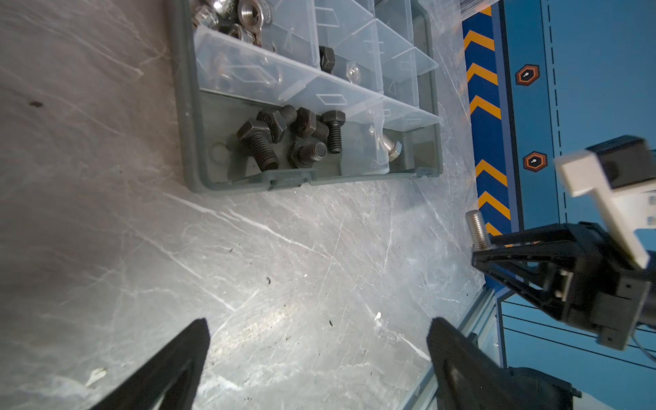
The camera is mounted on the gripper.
Projected onto the approach axis, the distance from the fingertips to the black hex nut near 326,58 comes to 7.0 inches.
In the wrist camera view, aligning the jaws with the black hex nut near 326,58 takes a move of 0.4 inches to the right and 4.0 inches up.
